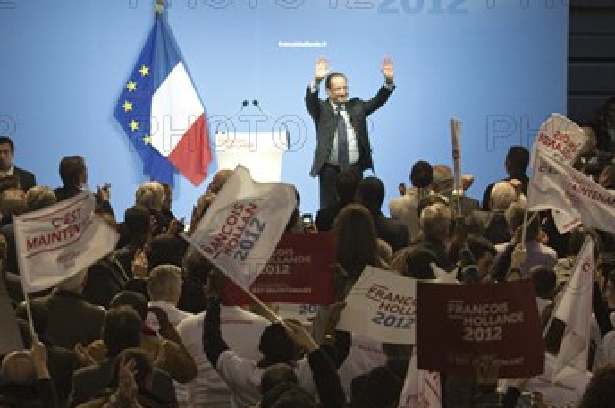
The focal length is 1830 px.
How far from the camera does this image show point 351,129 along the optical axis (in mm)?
16525

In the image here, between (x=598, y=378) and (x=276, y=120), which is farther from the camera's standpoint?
(x=276, y=120)

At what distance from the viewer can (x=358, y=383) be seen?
24.0 ft

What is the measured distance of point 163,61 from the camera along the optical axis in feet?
59.8

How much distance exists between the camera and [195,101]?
1830 cm

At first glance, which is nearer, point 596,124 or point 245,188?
point 245,188

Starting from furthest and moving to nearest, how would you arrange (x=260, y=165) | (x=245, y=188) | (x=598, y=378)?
(x=260, y=165) > (x=245, y=188) > (x=598, y=378)

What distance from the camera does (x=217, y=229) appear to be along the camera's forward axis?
26.1ft

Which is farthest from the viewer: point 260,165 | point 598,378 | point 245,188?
point 260,165

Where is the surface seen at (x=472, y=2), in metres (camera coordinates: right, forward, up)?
(1.66, 18.31, 2.02)

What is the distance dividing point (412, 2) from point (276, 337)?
37.7ft

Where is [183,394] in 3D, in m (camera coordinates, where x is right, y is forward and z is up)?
(-0.54, 7.99, -0.83)

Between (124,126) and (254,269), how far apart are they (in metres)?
10.5

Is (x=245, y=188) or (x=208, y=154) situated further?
(x=208, y=154)

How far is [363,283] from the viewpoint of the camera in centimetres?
758

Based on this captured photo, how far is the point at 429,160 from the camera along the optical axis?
1830 cm

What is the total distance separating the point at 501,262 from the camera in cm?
918

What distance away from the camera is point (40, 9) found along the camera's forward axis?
1839 cm

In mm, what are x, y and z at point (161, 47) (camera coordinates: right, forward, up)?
(-1458, 18276, 1565)

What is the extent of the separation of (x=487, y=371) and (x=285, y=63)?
12.0m

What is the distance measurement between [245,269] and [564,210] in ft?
8.78

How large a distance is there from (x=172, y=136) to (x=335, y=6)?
209cm

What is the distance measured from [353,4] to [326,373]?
11742 mm
